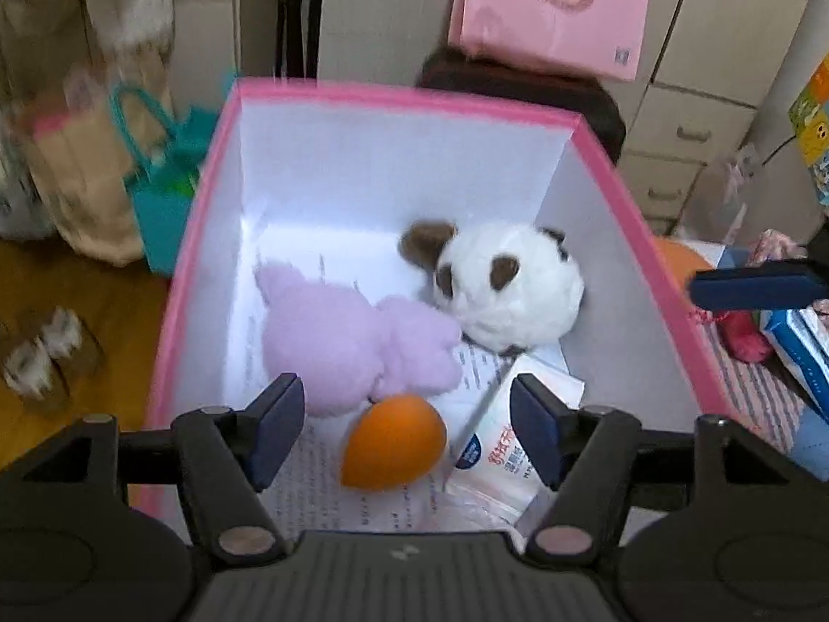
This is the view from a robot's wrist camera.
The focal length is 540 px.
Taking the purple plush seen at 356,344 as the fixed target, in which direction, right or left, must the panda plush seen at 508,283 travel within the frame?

Left

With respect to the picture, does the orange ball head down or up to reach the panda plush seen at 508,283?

Up

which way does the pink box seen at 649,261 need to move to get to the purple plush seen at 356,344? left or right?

Left

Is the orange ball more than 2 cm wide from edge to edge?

Yes

